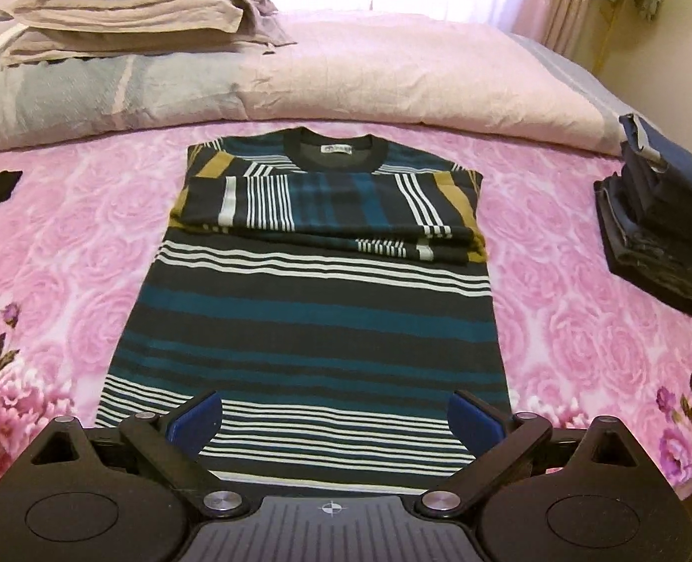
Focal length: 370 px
Tell me how far into the scene the striped sweater at x=312, y=302 sits, measured from the camera. Give it in centimeters.
45.0 cm
Could you check which is nearer to the camera, pixel x=101, y=290 or pixel x=368, y=127?
pixel x=101, y=290
Depth of the pink rose bedspread at x=556, y=308 from the viewer, in centimeters?
47.0 cm
What's the z-distance of pixel x=98, y=346 from the camera, in centimeters?
39.5 cm
